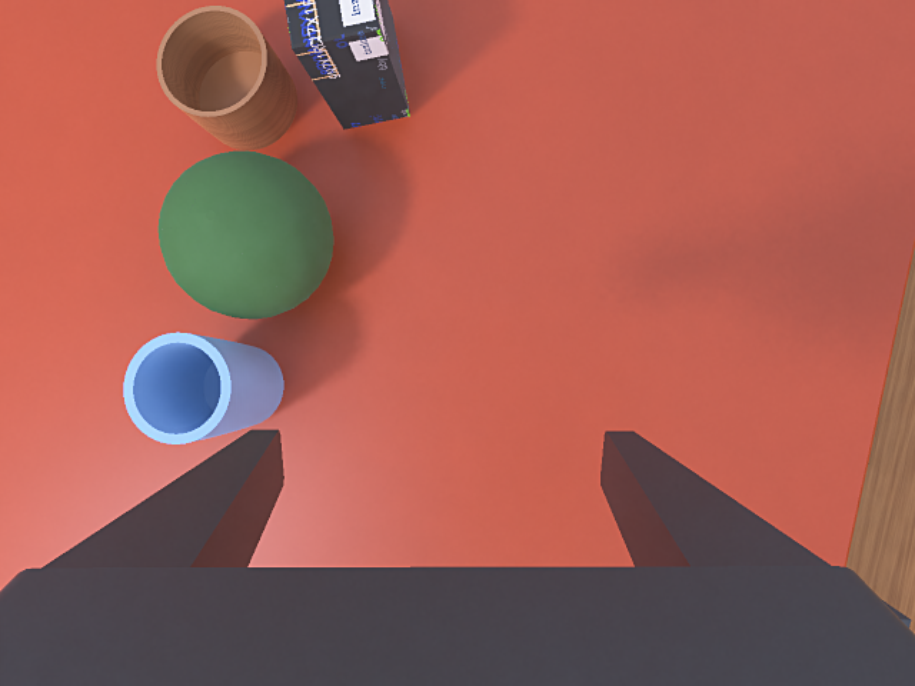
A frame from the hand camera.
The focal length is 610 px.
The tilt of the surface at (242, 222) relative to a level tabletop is 21°.
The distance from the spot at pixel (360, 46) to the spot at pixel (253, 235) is 7.7 cm.
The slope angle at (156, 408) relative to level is 89°.
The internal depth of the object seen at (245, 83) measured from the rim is 3.0 cm.
